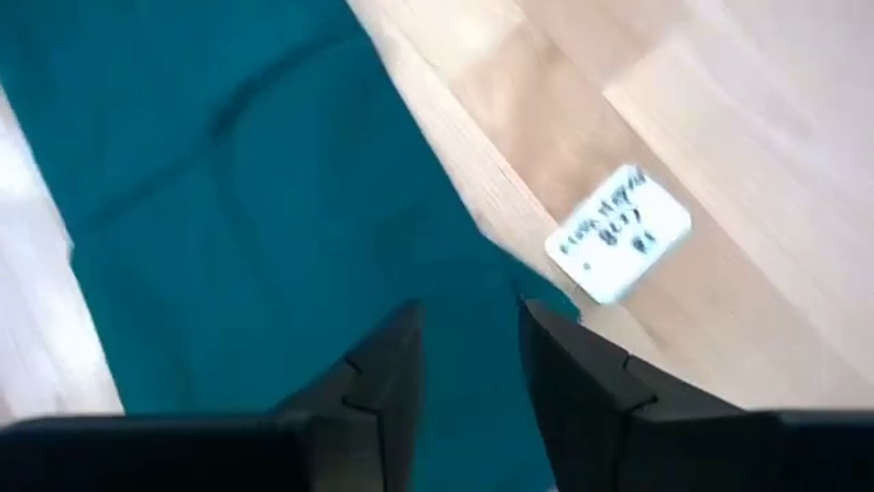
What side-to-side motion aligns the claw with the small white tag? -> 6.5 cm right
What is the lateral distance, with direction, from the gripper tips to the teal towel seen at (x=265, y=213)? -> 9.8 cm left
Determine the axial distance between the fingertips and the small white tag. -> 7.6 cm
